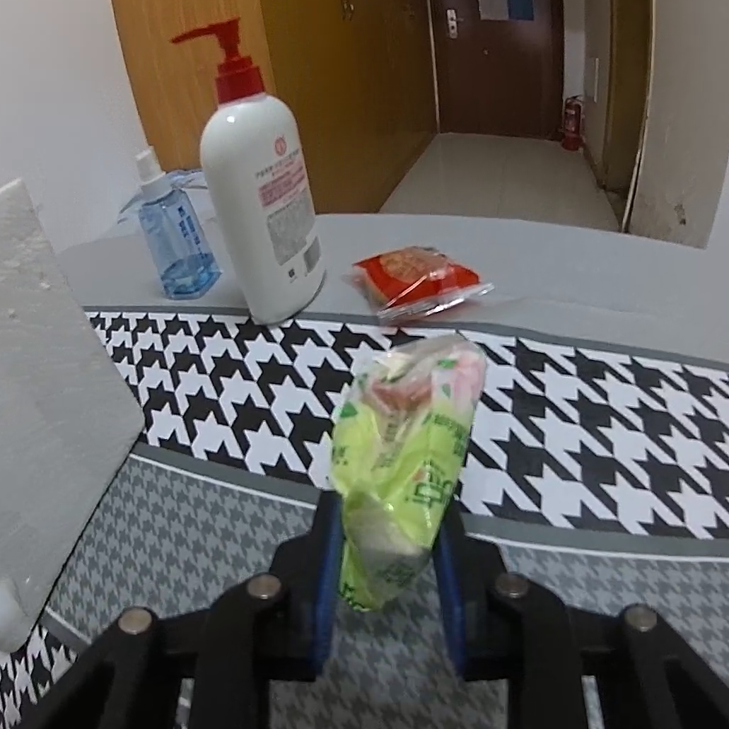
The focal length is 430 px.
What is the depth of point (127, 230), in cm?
111.8
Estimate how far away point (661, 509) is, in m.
0.163
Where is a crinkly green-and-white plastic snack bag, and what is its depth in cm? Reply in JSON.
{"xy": [407, 447], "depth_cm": 11.2}
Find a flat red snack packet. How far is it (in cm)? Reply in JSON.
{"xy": [416, 279], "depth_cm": 25.5}
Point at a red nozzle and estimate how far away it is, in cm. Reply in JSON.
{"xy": [240, 83], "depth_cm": 18.4}
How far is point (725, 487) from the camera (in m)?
0.163
